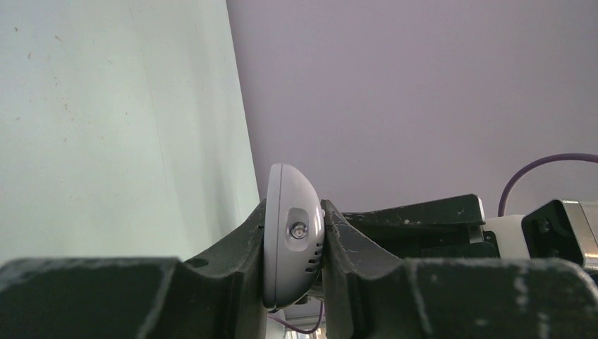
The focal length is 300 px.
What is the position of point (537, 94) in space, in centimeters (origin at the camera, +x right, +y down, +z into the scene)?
(59.3, -19.0, 75.5)

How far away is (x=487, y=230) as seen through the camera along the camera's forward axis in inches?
8.77

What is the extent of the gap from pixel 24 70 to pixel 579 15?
106.8cm

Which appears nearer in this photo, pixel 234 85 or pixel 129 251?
pixel 129 251

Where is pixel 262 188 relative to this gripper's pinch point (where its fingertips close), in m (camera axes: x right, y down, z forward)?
(-0.104, 0.031, 0.684)

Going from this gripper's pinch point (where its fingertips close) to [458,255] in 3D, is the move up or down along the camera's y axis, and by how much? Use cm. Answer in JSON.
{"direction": "down", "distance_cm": 4.0}

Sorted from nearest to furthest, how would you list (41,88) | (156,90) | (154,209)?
(41,88), (154,209), (156,90)

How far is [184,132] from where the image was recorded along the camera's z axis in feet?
1.436

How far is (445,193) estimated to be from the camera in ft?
2.584

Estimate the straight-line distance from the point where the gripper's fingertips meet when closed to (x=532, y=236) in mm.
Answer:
162

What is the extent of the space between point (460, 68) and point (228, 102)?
589 mm

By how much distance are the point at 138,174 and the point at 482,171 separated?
787 millimetres

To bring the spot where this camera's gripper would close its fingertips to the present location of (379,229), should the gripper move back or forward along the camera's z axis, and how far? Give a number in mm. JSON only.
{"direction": "forward", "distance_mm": 68}

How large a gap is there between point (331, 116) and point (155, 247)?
0.585 m

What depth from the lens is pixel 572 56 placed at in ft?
2.439

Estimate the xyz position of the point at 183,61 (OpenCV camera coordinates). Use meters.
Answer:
(-0.185, -0.171, 0.473)

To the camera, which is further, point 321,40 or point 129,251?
point 321,40

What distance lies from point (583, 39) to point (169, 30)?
0.942m

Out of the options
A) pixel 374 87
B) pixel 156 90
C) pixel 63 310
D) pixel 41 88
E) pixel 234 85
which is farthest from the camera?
pixel 374 87

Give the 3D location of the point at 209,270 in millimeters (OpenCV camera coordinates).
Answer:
(-22, 23, 71)

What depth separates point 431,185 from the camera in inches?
31.16

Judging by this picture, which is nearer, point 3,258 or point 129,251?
point 3,258

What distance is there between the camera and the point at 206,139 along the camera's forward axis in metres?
0.516

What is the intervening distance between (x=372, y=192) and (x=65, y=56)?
2.284ft

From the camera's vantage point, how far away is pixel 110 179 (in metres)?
0.277

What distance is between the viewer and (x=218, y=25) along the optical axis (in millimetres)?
690

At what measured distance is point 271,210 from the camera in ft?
0.322
